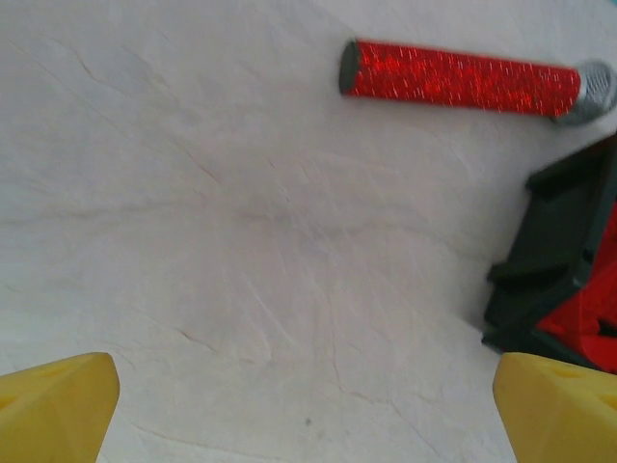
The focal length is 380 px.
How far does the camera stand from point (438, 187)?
28.7 centimetres

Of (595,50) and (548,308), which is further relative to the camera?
(595,50)

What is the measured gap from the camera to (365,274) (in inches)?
10.09

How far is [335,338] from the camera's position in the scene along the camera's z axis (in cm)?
24.1

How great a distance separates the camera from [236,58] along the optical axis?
27.5cm

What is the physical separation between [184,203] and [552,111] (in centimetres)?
29.1

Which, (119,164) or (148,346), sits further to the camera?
(119,164)

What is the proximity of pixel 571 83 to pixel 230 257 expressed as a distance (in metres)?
0.287

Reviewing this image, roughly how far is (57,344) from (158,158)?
0.123 m

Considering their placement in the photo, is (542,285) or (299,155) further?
(299,155)

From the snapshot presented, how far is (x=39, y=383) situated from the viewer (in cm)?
7.3

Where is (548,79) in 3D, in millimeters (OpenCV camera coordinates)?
(186, -116, 284)

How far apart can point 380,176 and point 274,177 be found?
0.259ft

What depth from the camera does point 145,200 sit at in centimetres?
23.5

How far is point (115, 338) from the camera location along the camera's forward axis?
212 mm

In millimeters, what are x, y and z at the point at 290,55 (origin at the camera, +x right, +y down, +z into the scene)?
(-9, -135, 287)

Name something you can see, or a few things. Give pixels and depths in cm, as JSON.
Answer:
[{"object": "bare table", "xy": [241, 241], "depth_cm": 24.2}, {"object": "red cylinder", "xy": [463, 79], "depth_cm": 27.0}, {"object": "black bin", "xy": [554, 260], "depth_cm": 21.9}]

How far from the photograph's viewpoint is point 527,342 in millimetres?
221
